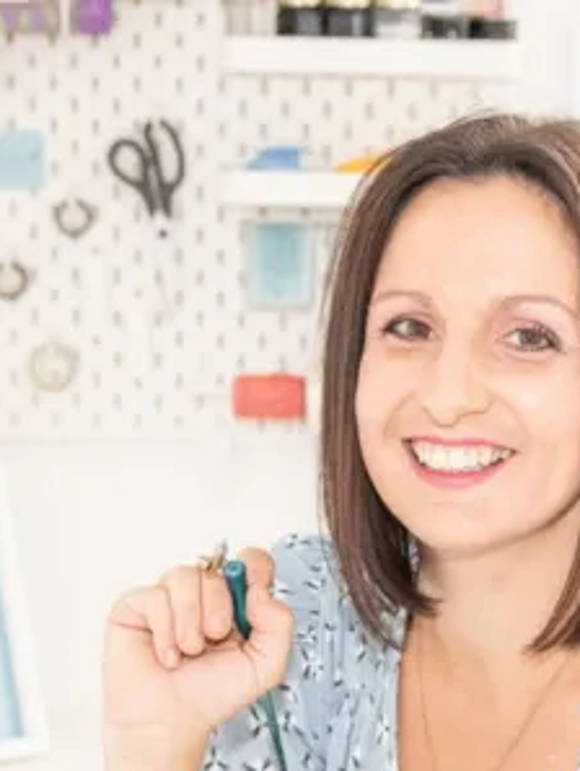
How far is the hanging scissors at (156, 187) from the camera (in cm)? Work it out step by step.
Opposite edges: (110, 145), (165, 307)
Physical size across the view: about 20.3 cm
Size in pixels = sqrt((165 - 110)^2 + (307 - 145)^2) = 171 px
Focal length: about 2220 px
Distance from the camera = focal length * physical size / size in pixels = 2220 * 20.3 / 171 = 263.5 cm
